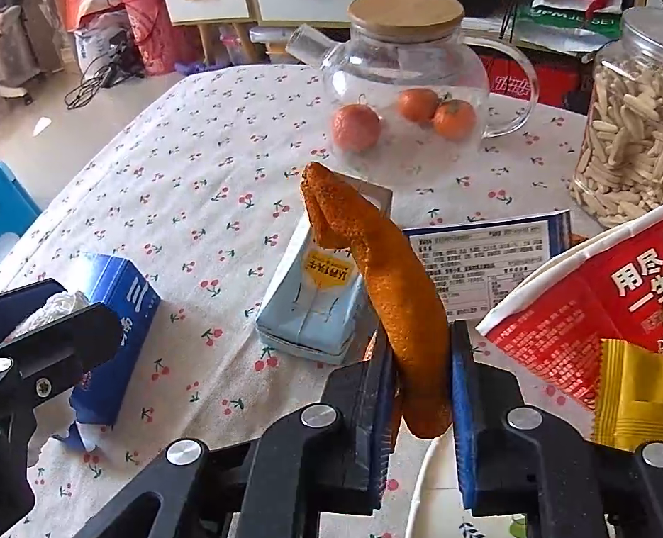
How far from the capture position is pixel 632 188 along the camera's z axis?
241 millimetres

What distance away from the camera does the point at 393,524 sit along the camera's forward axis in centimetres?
19.0

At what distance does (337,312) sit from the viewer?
0.239m

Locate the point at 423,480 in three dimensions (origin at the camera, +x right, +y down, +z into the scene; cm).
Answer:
(3.2, 8.4, 15.6)

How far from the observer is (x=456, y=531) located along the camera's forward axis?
0.458ft

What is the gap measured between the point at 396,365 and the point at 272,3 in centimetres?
112.6

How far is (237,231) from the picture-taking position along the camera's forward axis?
0.334 metres

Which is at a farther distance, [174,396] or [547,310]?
[174,396]

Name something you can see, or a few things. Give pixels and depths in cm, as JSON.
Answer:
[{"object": "cherry-print tablecloth", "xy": [211, 161], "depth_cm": 40.2}, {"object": "tipped red paper noodle cup", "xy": [608, 303], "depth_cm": 18.6}, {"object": "long orange fruit peel", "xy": [403, 310], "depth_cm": 10.5}]

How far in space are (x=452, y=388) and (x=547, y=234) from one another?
165mm

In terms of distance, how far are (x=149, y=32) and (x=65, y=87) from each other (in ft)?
2.463

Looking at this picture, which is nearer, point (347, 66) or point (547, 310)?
point (547, 310)

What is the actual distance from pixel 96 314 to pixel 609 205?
0.994 ft

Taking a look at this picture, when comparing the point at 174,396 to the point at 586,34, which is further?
the point at 586,34

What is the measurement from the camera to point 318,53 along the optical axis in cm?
32.1

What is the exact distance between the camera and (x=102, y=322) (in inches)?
4.85

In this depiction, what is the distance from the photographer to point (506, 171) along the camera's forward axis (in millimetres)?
323

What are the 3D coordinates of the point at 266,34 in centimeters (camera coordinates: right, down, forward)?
(-20.6, -63.6, 108.5)
